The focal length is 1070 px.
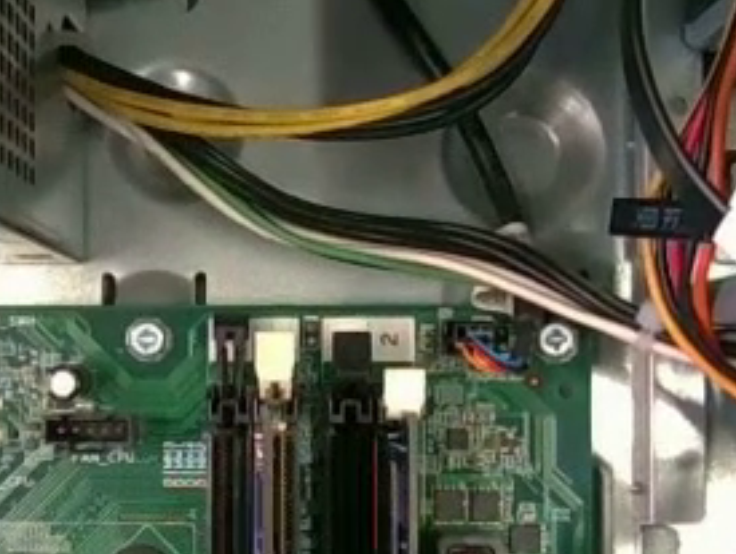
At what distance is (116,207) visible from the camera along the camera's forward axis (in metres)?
0.201

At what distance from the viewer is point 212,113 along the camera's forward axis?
0.566 ft

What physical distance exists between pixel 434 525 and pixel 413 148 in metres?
0.069

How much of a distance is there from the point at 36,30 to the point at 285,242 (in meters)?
0.056

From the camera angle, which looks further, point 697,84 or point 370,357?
point 697,84

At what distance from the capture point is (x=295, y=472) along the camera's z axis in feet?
0.601

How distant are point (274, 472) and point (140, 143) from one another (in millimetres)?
62

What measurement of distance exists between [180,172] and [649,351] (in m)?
0.085

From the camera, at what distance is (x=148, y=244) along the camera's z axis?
0.200 metres

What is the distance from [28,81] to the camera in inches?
6.21

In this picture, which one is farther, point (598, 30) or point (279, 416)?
point (598, 30)

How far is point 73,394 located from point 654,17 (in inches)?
4.95

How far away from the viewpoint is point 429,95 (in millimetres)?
169

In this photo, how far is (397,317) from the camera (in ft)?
0.624

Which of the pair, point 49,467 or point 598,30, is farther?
point 598,30

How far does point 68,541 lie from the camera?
184 millimetres

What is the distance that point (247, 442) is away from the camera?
7.14 inches

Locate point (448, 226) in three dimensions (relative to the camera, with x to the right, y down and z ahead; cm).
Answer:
(1.4, -0.9, 19.4)

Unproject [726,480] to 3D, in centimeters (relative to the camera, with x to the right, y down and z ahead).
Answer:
(6.5, 3.8, 20.5)

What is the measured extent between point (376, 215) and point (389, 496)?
2.03 inches

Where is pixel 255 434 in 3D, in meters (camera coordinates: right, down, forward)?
(-0.019, 0.027, 0.180)
